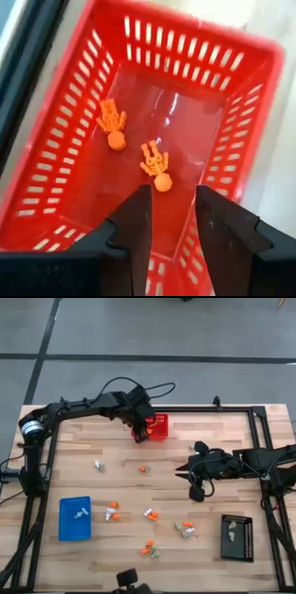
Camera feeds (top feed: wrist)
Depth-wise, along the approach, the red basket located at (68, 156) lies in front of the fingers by 2.6 inches.
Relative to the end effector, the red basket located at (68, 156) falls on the left.
